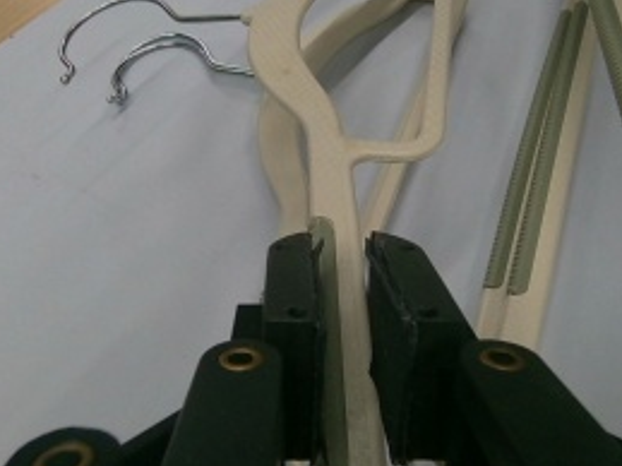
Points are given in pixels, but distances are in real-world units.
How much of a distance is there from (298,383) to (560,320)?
131 millimetres

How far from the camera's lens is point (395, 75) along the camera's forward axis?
0.243 meters

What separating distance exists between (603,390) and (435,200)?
0.282 ft

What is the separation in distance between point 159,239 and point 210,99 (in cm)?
7.7

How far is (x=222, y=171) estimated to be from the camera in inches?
8.80

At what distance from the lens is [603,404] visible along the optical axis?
162 mm

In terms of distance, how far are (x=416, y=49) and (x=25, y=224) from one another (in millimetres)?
194

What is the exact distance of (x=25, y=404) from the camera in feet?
0.583

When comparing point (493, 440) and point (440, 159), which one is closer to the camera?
point (493, 440)

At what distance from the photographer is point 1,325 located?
19.5cm

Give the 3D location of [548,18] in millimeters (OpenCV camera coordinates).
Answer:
(112, -102, 253)

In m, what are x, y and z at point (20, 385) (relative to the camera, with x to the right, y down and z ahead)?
(-0.105, 0.055, 0.181)

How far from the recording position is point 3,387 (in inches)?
7.14

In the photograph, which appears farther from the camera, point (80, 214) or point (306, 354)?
point (80, 214)

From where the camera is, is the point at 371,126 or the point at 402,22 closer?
the point at 371,126

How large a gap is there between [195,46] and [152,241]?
114mm

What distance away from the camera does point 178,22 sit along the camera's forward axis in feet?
0.913

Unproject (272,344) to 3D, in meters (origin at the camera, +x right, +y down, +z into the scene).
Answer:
(-0.006, 0.017, 0.077)

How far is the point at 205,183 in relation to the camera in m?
0.221

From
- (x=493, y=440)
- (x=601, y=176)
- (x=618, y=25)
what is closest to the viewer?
(x=493, y=440)

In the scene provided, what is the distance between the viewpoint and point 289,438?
7.9 centimetres

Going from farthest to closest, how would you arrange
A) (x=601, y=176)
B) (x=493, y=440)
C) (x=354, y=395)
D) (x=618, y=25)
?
(x=601, y=176)
(x=618, y=25)
(x=354, y=395)
(x=493, y=440)

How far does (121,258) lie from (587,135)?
7.65 inches
